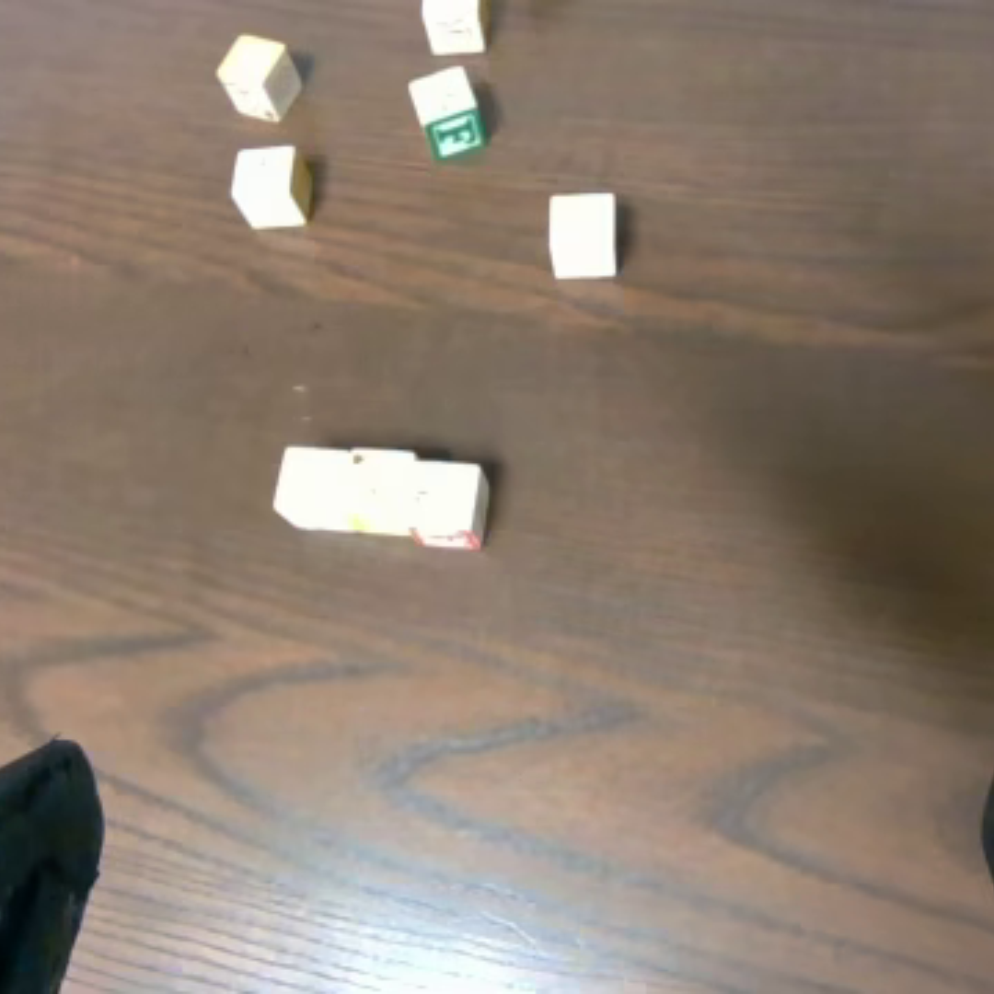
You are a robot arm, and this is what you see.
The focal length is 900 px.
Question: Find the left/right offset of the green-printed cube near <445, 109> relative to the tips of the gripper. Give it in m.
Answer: left: 0.04 m

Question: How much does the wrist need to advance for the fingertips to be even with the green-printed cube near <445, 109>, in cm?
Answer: 43 cm

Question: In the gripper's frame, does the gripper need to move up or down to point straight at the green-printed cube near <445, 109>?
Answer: up

